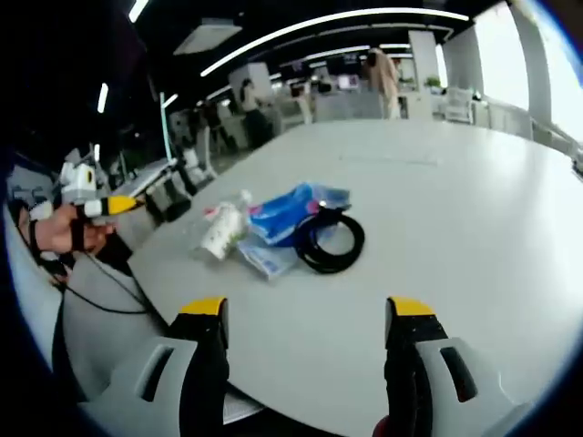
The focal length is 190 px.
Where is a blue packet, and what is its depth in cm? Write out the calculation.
Pixel: (274, 220)
Opposite edges: (256, 234), (346, 190)
Apparent span = √((346 - 256)² + (234 - 190)²) = 100 px
Actual span ≈ 17.5 cm
Distance = focal length × actual span / apparent span = 190 × 17.5 / 100 = 33.2 cm
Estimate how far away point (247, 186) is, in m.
0.542
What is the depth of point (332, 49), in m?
3.117
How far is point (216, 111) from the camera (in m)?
3.736
